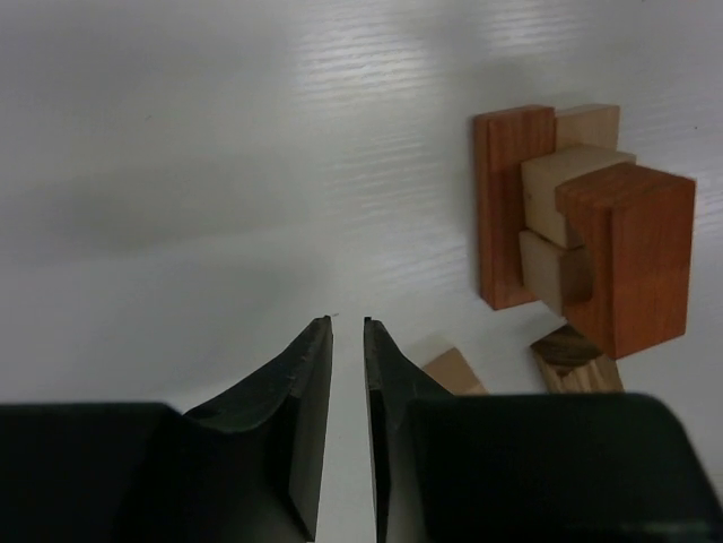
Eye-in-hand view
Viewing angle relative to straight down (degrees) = 27
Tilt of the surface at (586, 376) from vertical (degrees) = 89
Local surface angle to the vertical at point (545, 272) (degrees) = 0
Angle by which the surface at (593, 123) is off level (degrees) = 2
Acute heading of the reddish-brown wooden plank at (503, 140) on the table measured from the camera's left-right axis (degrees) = 82
